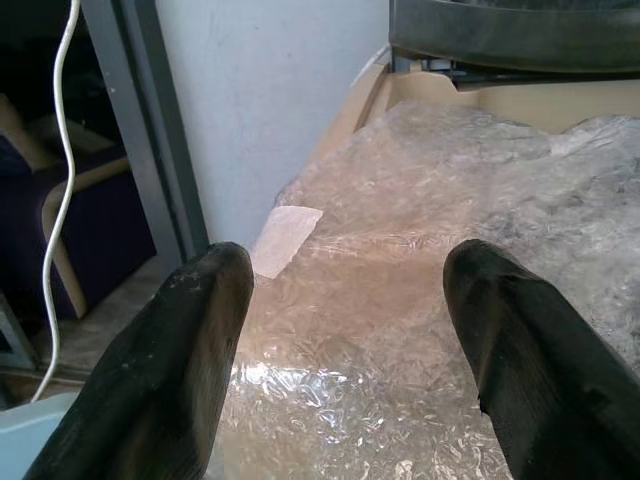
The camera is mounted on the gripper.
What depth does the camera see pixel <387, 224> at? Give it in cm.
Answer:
The distance from the camera to pixel <387, 224> is 14.3cm.
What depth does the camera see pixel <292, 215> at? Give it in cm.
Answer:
The distance from the camera to pixel <292, 215> is 16.4cm.
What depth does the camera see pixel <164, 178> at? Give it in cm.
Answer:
The distance from the camera to pixel <164, 178> is 66.3cm.
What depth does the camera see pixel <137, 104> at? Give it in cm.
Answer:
The distance from the camera to pixel <137, 104> is 58.5cm.
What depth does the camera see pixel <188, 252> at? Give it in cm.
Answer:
The distance from the camera to pixel <188, 252> is 74.4cm.
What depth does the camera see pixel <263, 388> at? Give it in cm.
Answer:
The distance from the camera to pixel <263, 388> is 12.3cm.
